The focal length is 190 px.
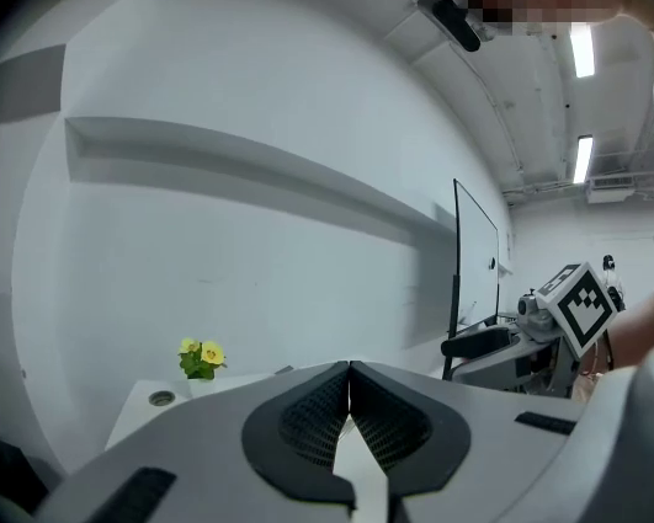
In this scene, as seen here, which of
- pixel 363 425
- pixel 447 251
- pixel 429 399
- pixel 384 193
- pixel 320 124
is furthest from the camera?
pixel 447 251

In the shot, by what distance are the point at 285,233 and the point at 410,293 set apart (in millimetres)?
877

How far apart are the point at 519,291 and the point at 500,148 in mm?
3278

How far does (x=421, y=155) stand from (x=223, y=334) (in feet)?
4.65

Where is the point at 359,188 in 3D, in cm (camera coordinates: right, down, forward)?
(13.7, -32.3, 78.1)

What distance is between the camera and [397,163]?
0.86 meters

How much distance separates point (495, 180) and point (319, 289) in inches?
164.61

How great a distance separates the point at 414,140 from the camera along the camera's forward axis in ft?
3.26

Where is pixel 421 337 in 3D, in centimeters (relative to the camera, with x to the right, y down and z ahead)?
(69.3, 56.8, 120.1)

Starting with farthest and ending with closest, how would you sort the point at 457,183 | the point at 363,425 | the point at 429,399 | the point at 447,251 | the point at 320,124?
the point at 447,251 → the point at 457,183 → the point at 320,124 → the point at 363,425 → the point at 429,399

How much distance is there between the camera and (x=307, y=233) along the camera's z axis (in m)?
0.76

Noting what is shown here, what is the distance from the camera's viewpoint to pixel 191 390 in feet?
1.09

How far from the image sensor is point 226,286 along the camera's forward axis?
60.1 centimetres

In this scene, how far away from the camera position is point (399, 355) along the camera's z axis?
1.06 meters

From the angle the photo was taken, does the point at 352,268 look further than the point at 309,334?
Yes

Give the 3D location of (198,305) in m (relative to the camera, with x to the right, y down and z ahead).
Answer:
(-0.426, 0.143, 0.551)

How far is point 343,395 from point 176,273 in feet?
2.15

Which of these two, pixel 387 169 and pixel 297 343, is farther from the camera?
pixel 387 169

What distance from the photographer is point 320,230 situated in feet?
2.62

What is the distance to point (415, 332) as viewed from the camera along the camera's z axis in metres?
1.16

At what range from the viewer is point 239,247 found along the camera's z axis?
0.63 m

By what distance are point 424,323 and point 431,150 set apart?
128.2cm

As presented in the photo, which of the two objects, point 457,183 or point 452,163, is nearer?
point 457,183
